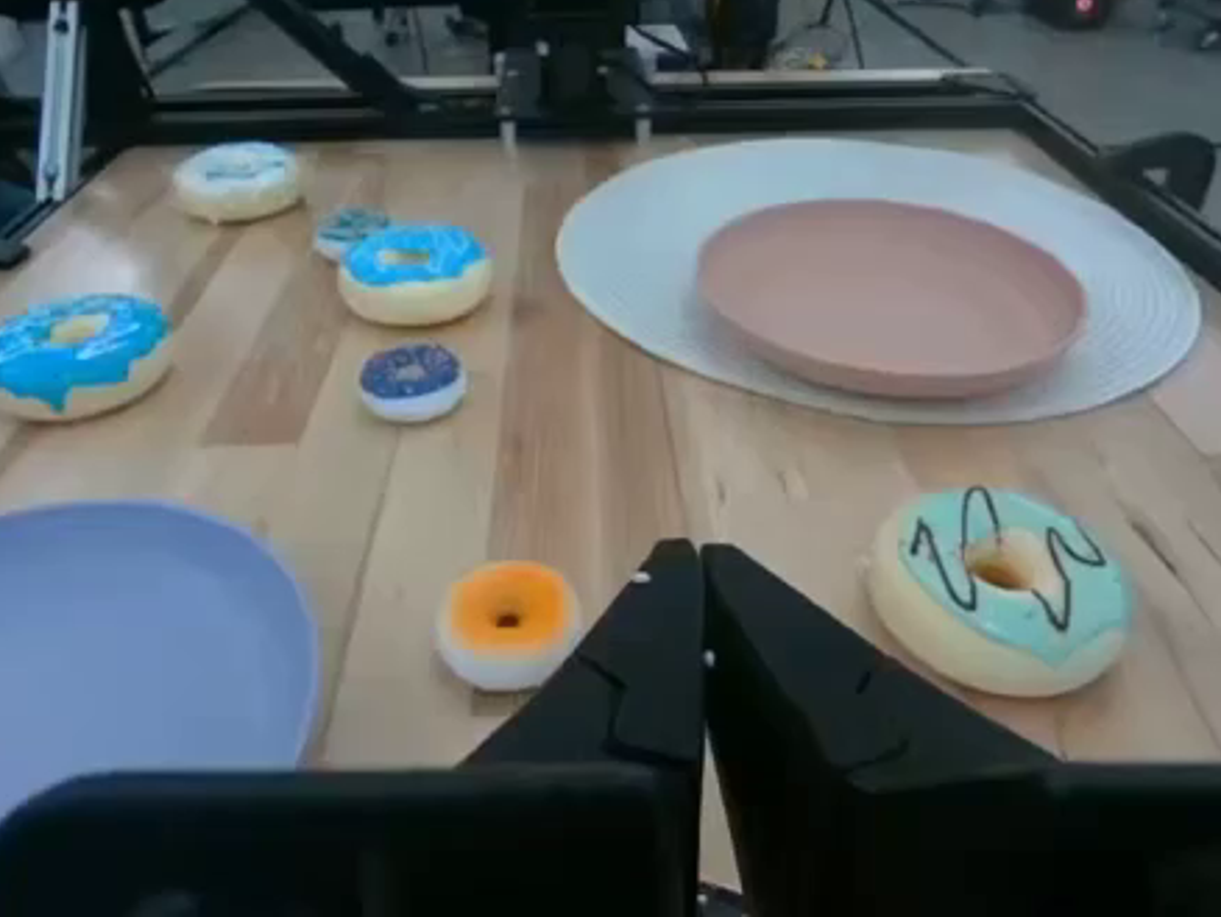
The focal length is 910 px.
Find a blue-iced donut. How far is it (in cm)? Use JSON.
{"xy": [419, 266], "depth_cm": 47.7}
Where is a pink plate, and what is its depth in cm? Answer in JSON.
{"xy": [890, 299], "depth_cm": 48.3}
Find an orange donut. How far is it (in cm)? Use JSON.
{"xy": [511, 622], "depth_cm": 30.0}
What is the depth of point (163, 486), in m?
0.376
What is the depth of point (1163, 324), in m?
0.470
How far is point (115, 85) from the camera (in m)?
0.694
